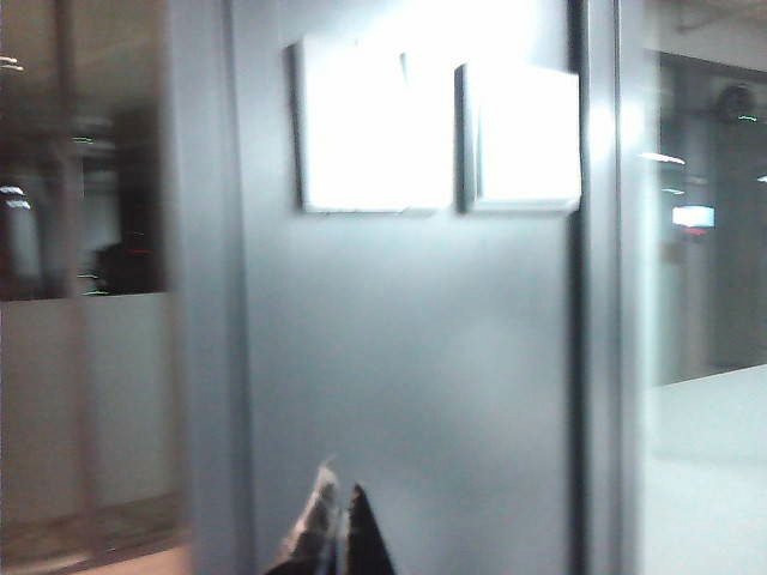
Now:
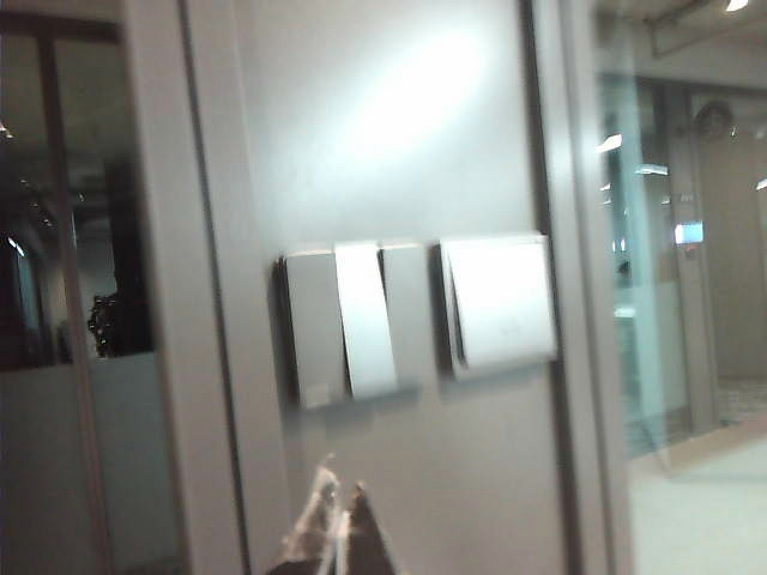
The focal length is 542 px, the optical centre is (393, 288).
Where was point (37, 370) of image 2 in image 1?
[36, 309]
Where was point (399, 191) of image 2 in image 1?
out of view
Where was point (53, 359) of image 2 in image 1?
[50, 296]
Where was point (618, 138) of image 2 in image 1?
hidden
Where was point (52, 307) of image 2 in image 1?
[53, 246]
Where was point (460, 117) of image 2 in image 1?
out of view
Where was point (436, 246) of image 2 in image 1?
[460, 67]
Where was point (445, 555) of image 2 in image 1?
[447, 398]
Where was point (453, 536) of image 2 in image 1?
[457, 380]
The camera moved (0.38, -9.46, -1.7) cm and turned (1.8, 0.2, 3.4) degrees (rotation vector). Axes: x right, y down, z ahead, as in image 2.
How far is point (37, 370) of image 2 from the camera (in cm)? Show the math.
Same point in image 1: (36, 309)
Lens distortion: small
Without the rotation = (36, 309) rotated by (-1.8, -0.2, -3.4) degrees = (35, 347)
Disparity in y = 347 - 370 = -23 px
Pixels from centre = 347 - 288 = 59 px
Depth = (focal length * move down - pixels from centre * move ahead) / disparity = (542 * (-9.46) - 59 * (-1.7)) / (-23) = (-5127.32 - (-100.3)) / (-23) = -5027.02 / (-23) = 218.6 cm
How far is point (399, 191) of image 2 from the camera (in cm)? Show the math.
Same point in image 1: out of view, so can't triangulate
Depth: about 33.3 cm
